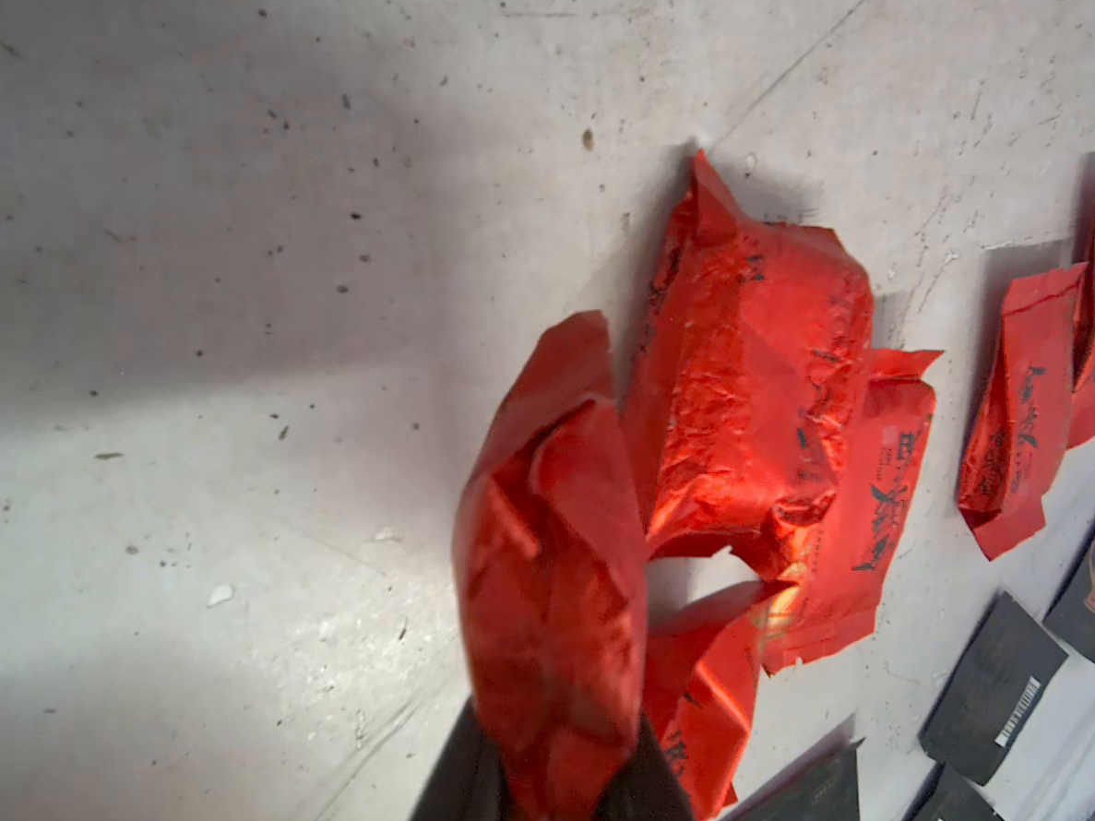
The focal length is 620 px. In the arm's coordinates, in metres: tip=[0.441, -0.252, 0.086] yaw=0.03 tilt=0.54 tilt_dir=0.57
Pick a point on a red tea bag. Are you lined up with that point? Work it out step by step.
Red tea bag: at (1015, 449)
Going straight down, the gripper lands at: (442, 551)
Offset right in the image: about 0.219 m
Offset up in the image: about -0.007 m, ignoring height (the point only appears above the landing spot because of the viewpoint)
Image right, in the arm's axes = (cos(yaw), sin(yaw)) = (cos(0.03), sin(0.03)) = (1.000, 0.030)
Image up, in the arm's axes = (-sin(yaw), cos(yaw)) = (-0.030, 1.000)
Move = offset right * image right + offset up * image up = 0.219 * (1.000, 0.030) + (-0.007) * (-0.030, 1.000) = (0.219, 0.000) m
Target = tip + move = (0.441, -0.252) + (0.219, 0.000) = (0.660, -0.252) m
Length of the move = sqrt(0.219^2 + 0.000^2) = 0.219 m
Lined up (within 0.02 m)? 0.219 >= 0.02, so no
